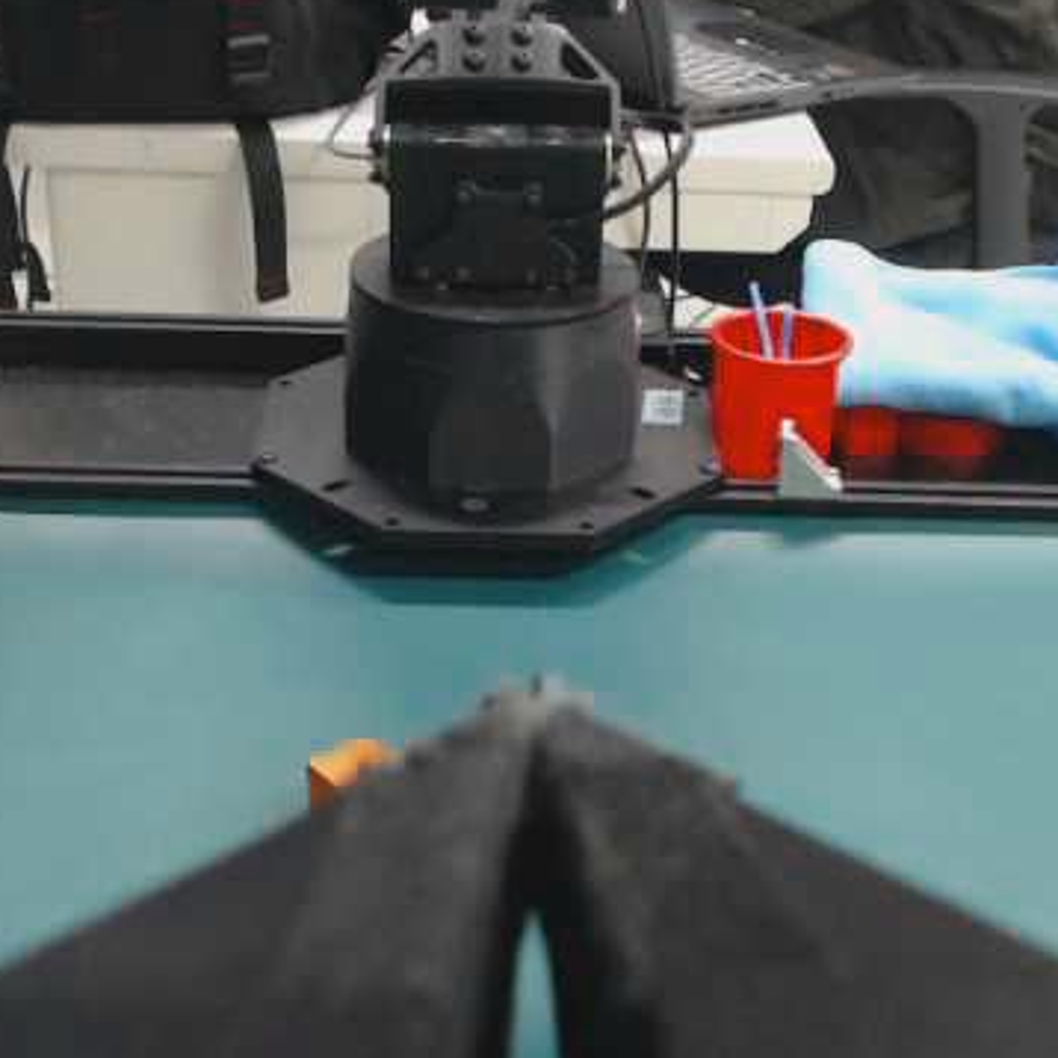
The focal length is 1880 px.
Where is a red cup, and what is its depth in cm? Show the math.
Pixel: (772, 391)
Edge pixels: (713, 397), (834, 397)
Apparent span = 834 - 713 = 121 px
Real span ≈ 5.2 cm
Depth = focal length × real span / apparent span = 1880 × 5.2 / 121 = 80.8 cm
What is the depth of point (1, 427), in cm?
86.6
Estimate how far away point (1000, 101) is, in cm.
154.7
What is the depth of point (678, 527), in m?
0.80
